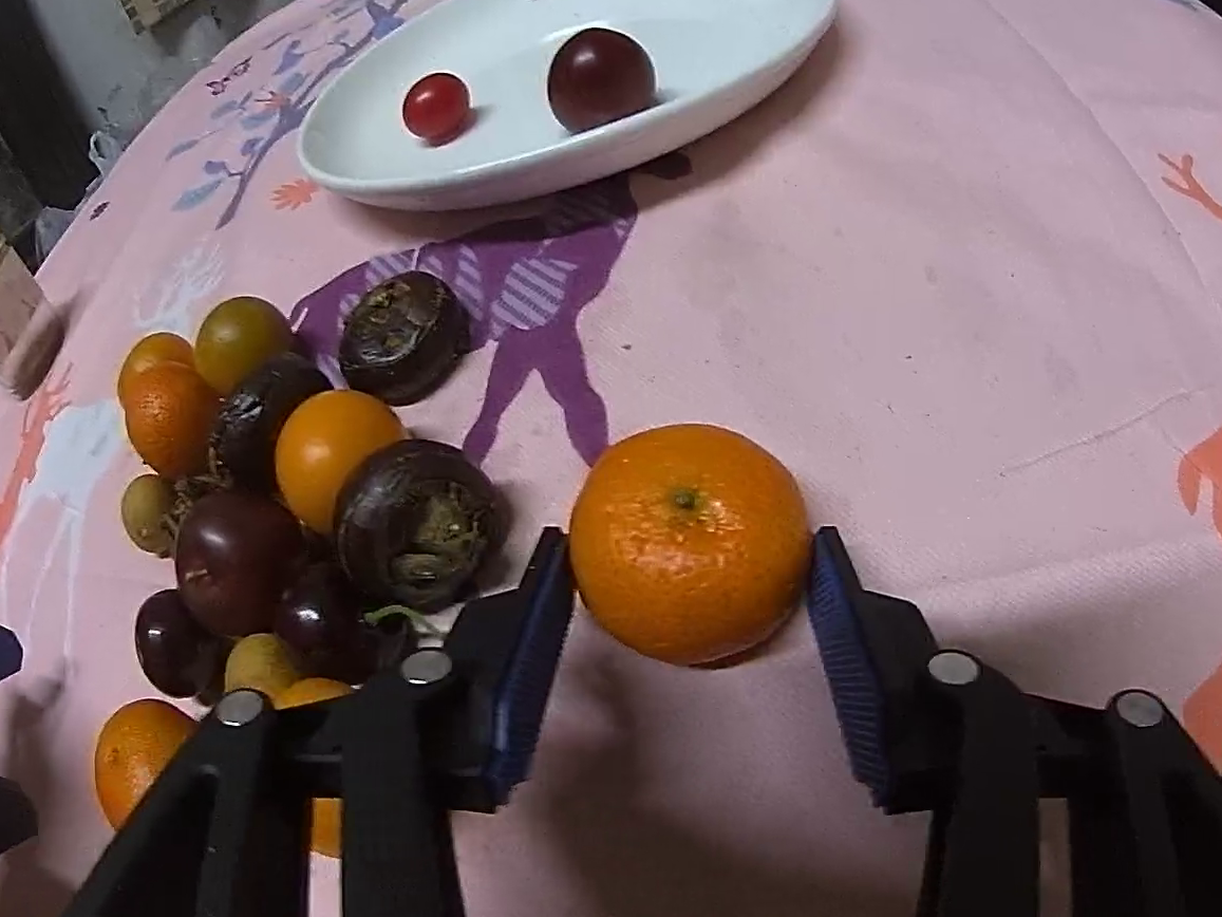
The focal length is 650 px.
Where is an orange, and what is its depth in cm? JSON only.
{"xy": [689, 543], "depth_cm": 10.5}
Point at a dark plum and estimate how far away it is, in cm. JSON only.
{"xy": [602, 74], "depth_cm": 21.0}
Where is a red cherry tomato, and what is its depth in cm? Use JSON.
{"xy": [436, 106], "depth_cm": 24.4}
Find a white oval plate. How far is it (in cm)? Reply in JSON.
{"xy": [774, 51], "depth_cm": 19.7}
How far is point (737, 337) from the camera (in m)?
0.17
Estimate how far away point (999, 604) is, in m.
0.11
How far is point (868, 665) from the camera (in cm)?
8.1
